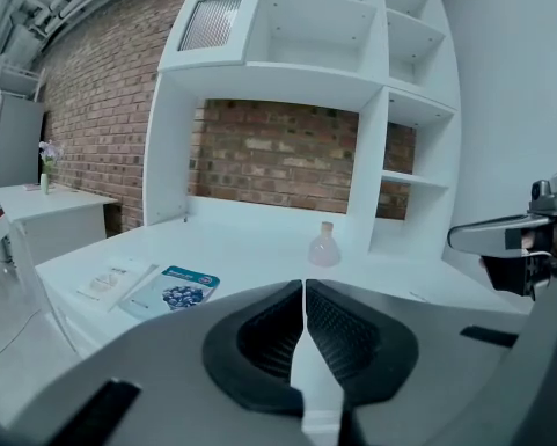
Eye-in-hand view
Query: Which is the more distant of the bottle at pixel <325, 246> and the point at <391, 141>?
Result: The point at <391, 141>.
